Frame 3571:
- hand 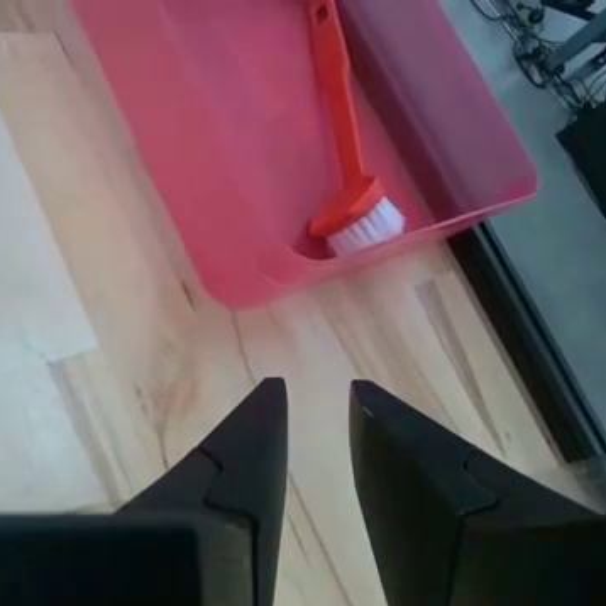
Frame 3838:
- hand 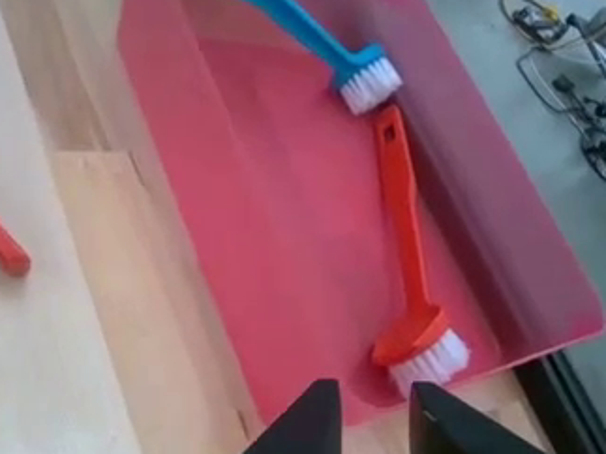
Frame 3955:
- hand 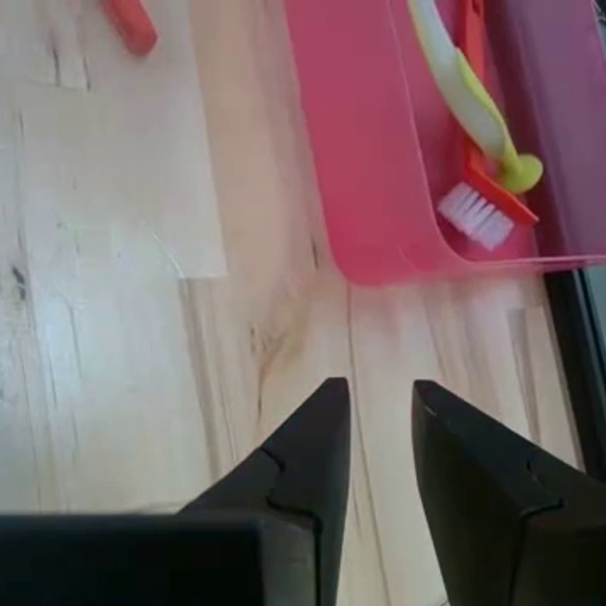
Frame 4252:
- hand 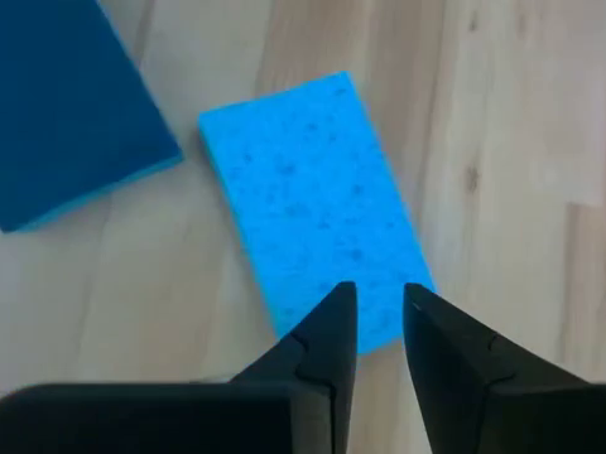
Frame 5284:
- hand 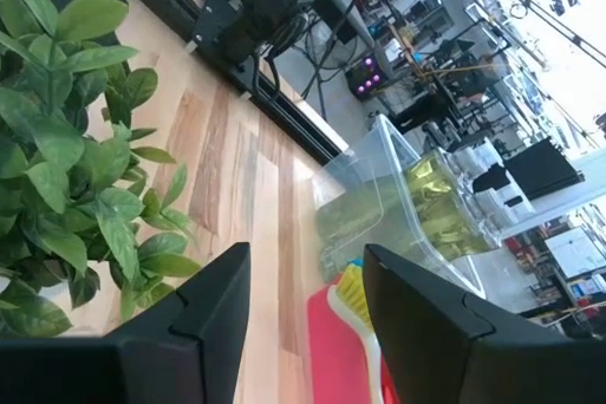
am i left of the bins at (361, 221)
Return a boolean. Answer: True
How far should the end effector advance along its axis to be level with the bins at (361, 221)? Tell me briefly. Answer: About 36.1 cm.
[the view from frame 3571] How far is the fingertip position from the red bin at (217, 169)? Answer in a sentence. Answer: Distance is 13.0 cm.
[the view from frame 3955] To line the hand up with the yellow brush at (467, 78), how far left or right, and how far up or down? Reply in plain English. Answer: 6.0 cm to the right and 6.6 cm up to line up with the yellow brush at (467, 78).
